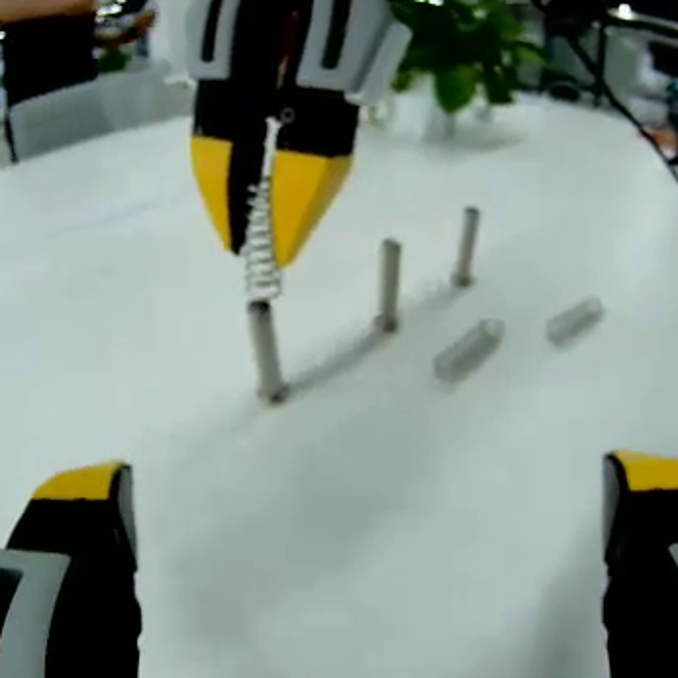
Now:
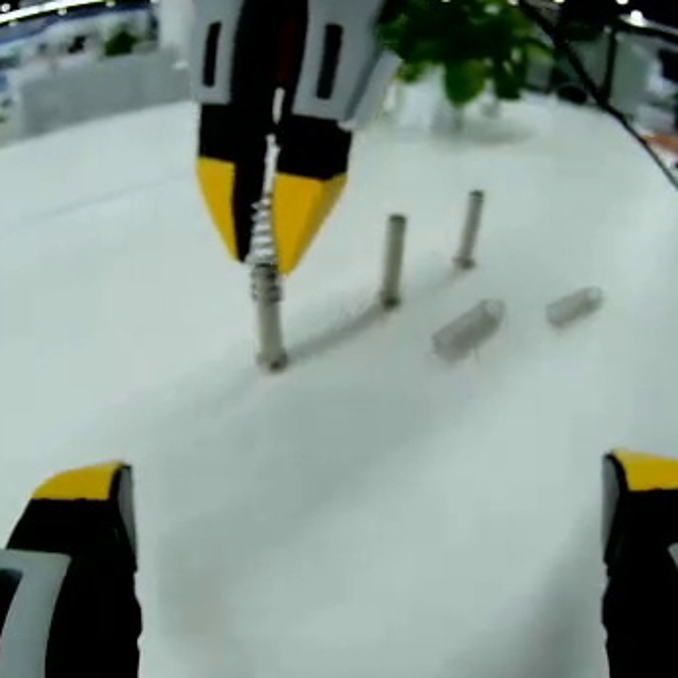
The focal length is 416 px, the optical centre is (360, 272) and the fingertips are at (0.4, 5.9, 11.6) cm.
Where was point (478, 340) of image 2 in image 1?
[478, 361]
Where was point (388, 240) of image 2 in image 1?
[384, 263]
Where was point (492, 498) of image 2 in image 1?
[493, 519]
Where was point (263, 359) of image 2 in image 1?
[263, 392]
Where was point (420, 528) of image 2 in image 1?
[421, 552]
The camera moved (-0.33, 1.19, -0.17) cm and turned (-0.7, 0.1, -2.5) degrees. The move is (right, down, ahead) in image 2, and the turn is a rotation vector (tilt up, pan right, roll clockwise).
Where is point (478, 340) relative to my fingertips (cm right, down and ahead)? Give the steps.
Same point in image 1: (478, 361)
Lens distortion: small
Corrected for the turn = (478, 361) rotated by (0.7, -0.1, 2.5) degrees = (473, 361)
Parallax in y = 361 - 340 = 21 px
Pixels from centre = 361 - 272 = 89 px
Depth = (focal length × move down - pixels from centre × move ahead) / parallax = (416 × 1.19 - 89 × (-0.17)) / 21 = (495.04 - (-15.13)) / 21 = 510.17 / 21 = 24.3 cm
Right of the camera ≈ 7.2 cm
Down from the camera ≈ 4.1 cm
From the fingertips = (right, down, depth) - fingertips = (7.2, 4.1, 24.3) - (0.4, 5.9, 11.6) = (6.8, -1.8, 12.7) cm
Would closing now pinch that exact spot? no
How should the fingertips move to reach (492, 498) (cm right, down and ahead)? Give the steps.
Same point in image 1: (493, 519)
Lens distortion: too large to triangulate
Estimated depth ≈ 14.7 cm
Right of the camera ≈ 5.5 cm
Down from the camera ≈ 9.3 cm
From the fingertips = (right, down, depth) - fingertips = (5.5, 9.3, 14.7) - (0.4, 5.9, 11.6) = (5.1, 3.4, 3.1) cm
Would closing now pinch that exact spot? no
